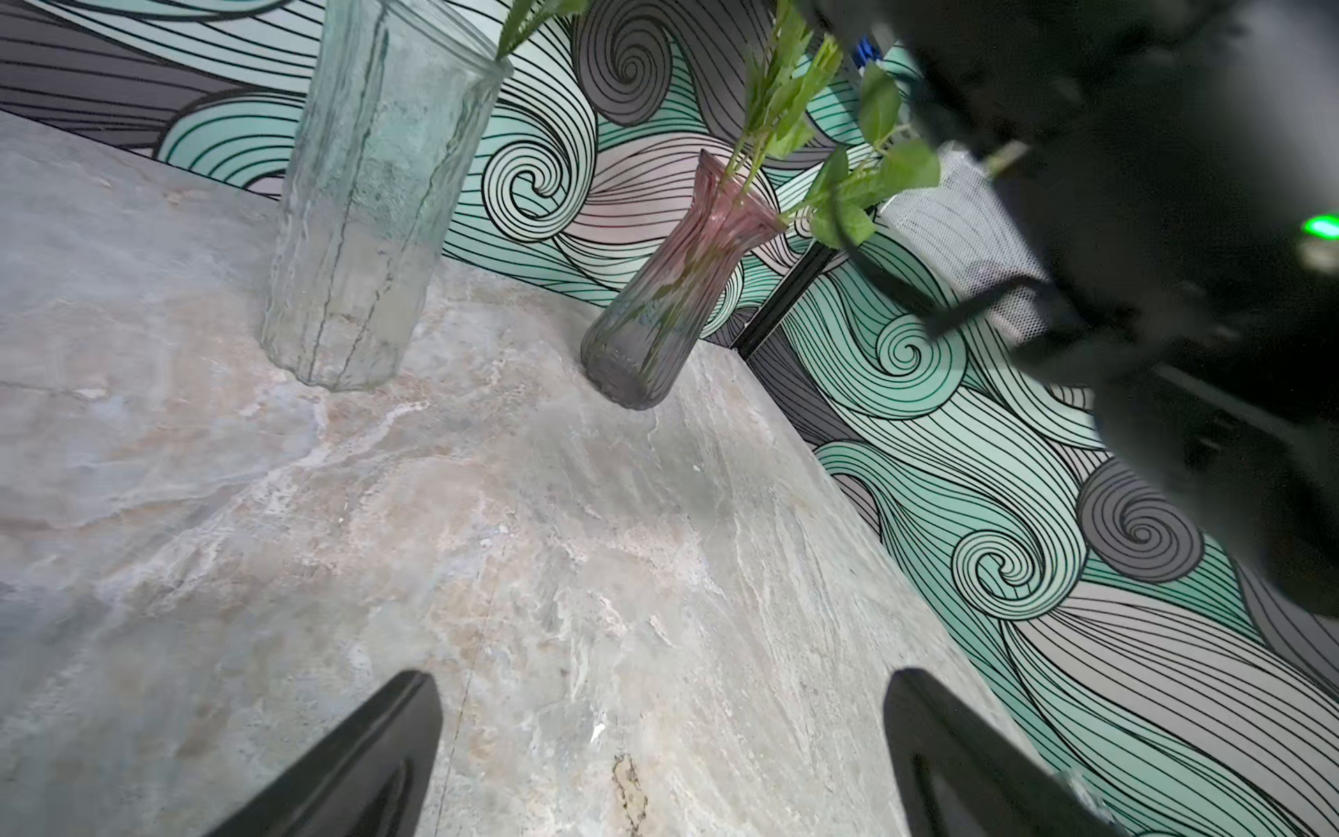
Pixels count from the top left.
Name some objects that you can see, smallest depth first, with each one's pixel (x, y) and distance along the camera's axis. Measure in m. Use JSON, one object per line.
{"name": "clear glass vase", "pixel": [402, 95], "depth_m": 0.214}
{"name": "clear glass vase", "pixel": [634, 351], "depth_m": 0.474}

